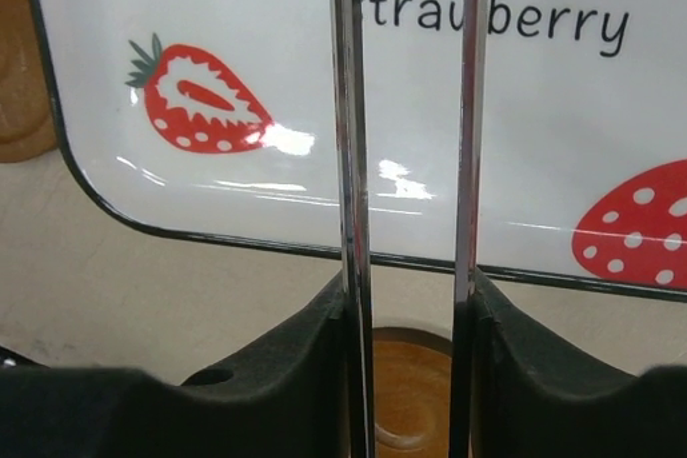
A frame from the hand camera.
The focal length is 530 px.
The gripper won't move. Which way, right or left in this image, does the white strawberry tray seen at 659,150 have to travel to get in line with it?
Answer:
left
Is the brown round wooden saucer seen at 15,123 over to the right of my hand? (yes/no)
Answer:
No.
